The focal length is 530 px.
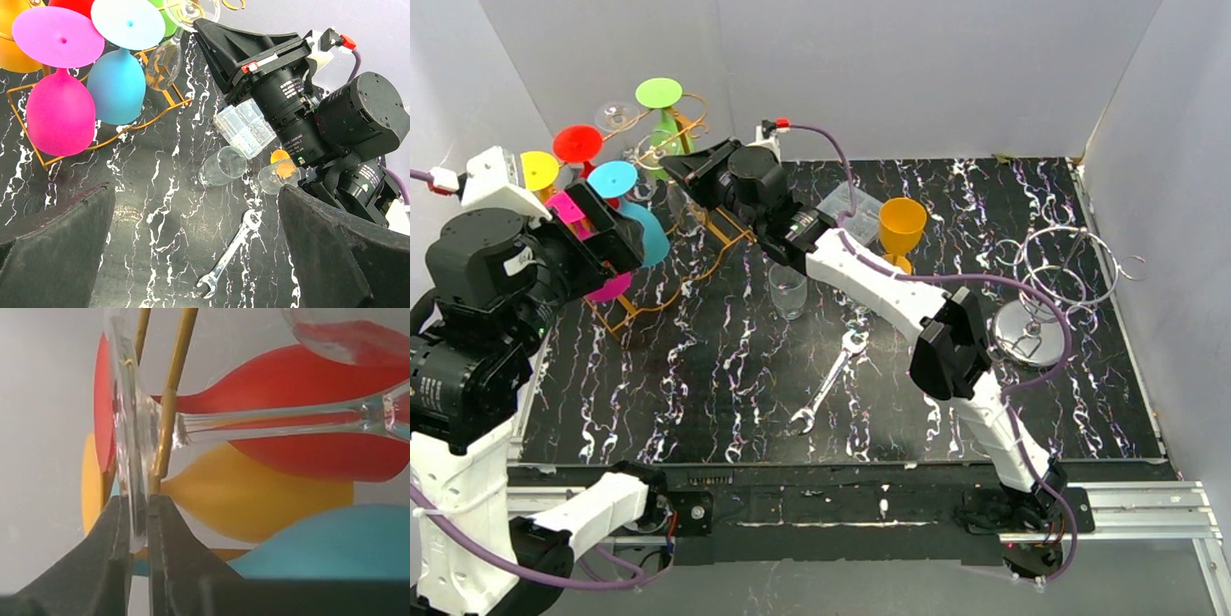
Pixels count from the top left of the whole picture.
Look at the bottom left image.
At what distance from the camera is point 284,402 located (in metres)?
0.277

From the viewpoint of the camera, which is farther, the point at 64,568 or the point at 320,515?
the point at 320,515

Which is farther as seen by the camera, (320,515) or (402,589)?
(320,515)

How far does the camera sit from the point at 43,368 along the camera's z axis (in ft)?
1.585

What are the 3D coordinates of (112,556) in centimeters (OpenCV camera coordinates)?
(-1.7, 1.7, 9.5)

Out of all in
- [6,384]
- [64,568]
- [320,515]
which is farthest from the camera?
[6,384]

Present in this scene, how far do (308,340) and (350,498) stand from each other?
12.2cm

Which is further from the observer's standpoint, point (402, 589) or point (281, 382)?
point (281, 382)

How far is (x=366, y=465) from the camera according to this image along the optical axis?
300 millimetres

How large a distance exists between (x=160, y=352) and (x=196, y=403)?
0.237m

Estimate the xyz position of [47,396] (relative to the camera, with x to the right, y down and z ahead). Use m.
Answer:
(-0.150, -0.062, 0.486)

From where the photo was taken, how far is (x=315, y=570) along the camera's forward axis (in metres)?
0.215

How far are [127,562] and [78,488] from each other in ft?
1.366

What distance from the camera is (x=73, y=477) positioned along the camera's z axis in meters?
0.497

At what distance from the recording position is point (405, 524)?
225 mm

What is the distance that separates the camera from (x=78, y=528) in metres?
0.501

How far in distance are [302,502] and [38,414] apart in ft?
0.898

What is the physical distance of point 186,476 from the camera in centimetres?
34.8

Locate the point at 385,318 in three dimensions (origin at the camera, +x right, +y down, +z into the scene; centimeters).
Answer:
(8.5, -6.9, 26.0)

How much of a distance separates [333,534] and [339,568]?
15 mm

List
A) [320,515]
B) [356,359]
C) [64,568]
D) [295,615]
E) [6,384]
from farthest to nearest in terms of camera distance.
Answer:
1. [6,384]
2. [356,359]
3. [320,515]
4. [64,568]
5. [295,615]

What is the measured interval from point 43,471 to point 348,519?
0.337 meters

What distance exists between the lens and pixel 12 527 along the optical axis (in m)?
0.486
